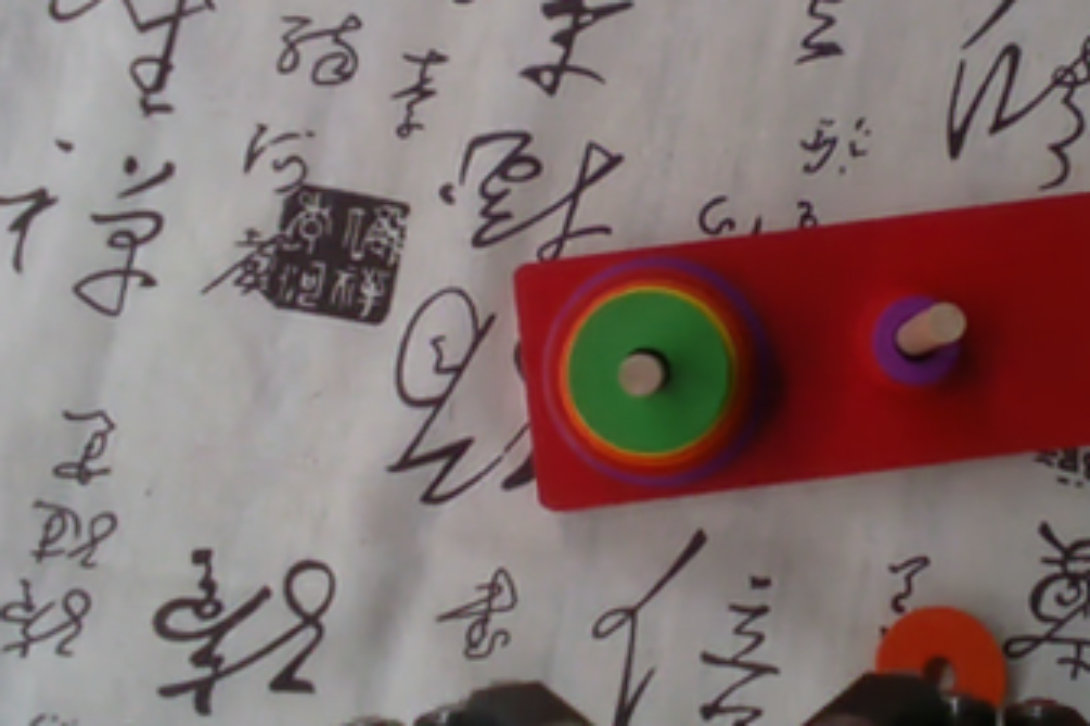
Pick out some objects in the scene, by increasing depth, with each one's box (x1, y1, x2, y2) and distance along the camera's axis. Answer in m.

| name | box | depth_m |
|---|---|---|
| green ring | [566, 286, 739, 456] | 0.309 |
| purple ring | [872, 296, 960, 387] | 0.330 |
| orange ring | [875, 606, 1009, 706] | 0.340 |

